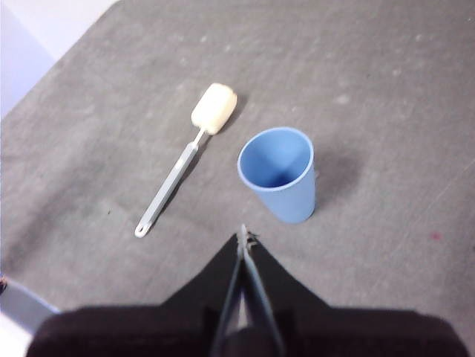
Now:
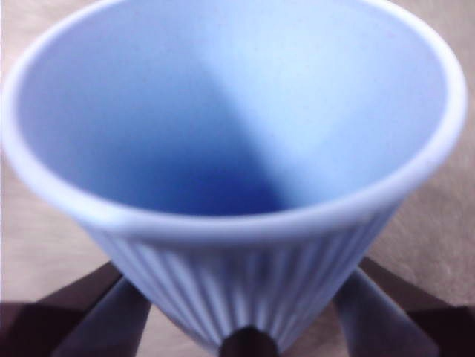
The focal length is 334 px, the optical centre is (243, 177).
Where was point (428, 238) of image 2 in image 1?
[341, 177]
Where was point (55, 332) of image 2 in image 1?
on the gripper
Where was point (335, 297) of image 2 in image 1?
on the gripper
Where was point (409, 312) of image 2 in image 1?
on the gripper
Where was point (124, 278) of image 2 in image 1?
on the gripper
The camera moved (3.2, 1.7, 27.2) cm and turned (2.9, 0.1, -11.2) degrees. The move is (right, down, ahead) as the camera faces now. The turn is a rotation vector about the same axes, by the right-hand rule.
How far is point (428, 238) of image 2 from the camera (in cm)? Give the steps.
In image 1: (341, 177)
Lens distortion: small
Without the rotation = (341, 177) rotated by (-2.9, -0.1, 11.2) degrees = (337, 213)
Shift in x = 337 − 428 = -91 px
Pixels from centre = 337 − 243 = 94 px
Depth = (focal length × move right − pixels from centre × move ahead) ÷ shift = (334 × 3.2 − 94 × 27.2) ÷ (-91) = (1068.8 − 2556.8) ÷ (-91) = -1488 ÷ (-91) = 16.4 cm
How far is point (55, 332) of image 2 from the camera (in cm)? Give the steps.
In image 1: it moves with the camera, so can't triangulate
Depth by eye ≈ 6.6 cm
